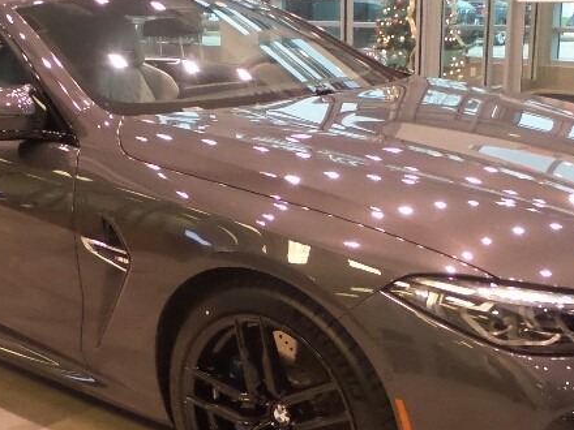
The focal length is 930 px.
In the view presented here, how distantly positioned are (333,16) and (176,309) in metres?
7.61

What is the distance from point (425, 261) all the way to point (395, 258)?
0.06m

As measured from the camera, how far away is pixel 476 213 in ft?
5.95

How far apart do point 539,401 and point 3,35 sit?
1.72m

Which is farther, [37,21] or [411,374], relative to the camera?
[37,21]

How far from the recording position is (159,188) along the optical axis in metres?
2.11

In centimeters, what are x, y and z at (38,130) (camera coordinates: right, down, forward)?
(-62, -21, 234)

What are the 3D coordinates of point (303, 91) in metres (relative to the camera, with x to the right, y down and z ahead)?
(0.05, -0.36, 2.72)

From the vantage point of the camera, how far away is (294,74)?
2.82 metres

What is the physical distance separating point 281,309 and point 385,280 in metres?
0.26

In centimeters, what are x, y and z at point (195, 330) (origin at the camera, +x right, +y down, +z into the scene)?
(-21, 26, 209)

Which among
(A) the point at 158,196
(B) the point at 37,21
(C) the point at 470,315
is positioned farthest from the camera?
(B) the point at 37,21

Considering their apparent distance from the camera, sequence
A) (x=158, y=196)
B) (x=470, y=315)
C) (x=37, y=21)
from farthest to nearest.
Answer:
(x=37, y=21), (x=158, y=196), (x=470, y=315)

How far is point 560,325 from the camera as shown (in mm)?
1665

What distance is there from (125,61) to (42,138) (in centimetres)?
35

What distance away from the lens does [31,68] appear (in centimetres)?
243

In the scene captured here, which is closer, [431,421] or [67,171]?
[431,421]

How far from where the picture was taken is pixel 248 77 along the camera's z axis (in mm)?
2710

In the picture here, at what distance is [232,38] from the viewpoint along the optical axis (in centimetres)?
290

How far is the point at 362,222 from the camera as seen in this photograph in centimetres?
182

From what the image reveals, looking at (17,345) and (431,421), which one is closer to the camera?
(431,421)

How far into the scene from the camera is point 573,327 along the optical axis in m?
1.67

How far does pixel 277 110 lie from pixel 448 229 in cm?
84
